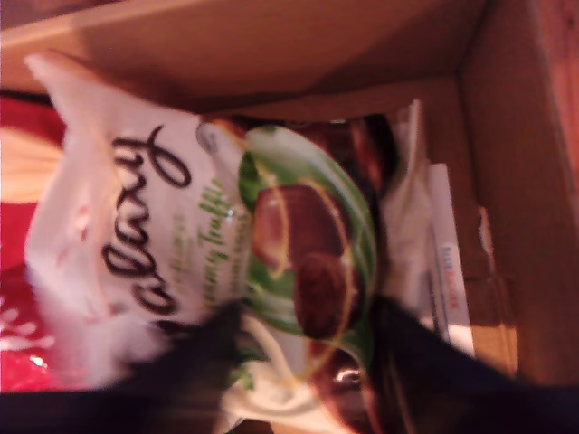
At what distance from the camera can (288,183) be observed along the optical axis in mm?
114

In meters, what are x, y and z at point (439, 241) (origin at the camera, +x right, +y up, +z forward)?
(0.049, -0.007, 0.141)

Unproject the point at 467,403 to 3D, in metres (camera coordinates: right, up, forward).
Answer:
(0.030, -0.032, 0.072)

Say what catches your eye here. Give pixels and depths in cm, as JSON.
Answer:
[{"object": "white strip", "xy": [448, 252], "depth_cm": 14.1}, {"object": "white Galaxy bag", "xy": [181, 227], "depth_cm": 11.2}]

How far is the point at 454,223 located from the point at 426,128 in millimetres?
37

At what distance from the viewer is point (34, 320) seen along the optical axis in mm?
119

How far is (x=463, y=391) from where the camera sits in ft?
0.253

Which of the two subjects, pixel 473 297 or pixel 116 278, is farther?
pixel 473 297

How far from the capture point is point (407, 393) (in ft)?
0.331

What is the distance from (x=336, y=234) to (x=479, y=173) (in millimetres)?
69

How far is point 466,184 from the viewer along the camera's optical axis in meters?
0.149

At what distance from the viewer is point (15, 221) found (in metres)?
0.120

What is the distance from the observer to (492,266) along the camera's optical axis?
0.476 ft

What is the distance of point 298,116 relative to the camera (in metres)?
0.164

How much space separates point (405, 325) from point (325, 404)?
30mm

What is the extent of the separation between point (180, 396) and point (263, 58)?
0.102 m
